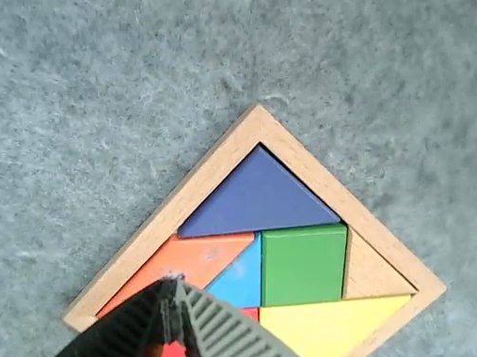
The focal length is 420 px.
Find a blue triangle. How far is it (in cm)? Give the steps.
Position in the image: (260, 196)
Edge pixels: (251, 151), (259, 230)
Span in pixels = √((259 - 251)² + (230 - 151)²) = 79 px
Actual span ≈ 3.2 cm
Depth = focal length × actual span / span in pixels = 420 × 3.2 / 79 = 17.0 cm
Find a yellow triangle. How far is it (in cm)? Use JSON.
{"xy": [323, 333], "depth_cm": 19.2}
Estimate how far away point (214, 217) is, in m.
0.169
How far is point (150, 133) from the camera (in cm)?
16.4
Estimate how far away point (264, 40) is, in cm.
15.5
